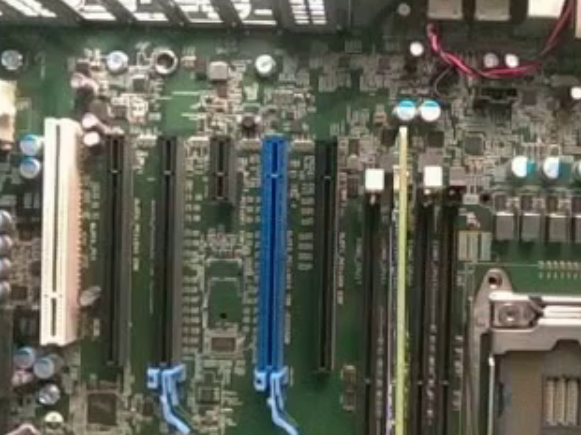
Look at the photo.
Estimate, in the real 3D scene, the distance from the spot at [529, 306] to the spot at [173, 302]. Round it.
The distance separating the spot at [529, 306] and the spot at [173, 302] is roughly 0.14 m.

Please report the distance between the lens and the spot at [72, 59]. Round it.
The range from the camera to the spot at [72, 59] is 0.30 m.

I'd like to know the distance between the spot at [229, 222] and the spot at [72, 59]. Round it.
The spot at [229, 222] and the spot at [72, 59] sit about 0.09 m from each other.

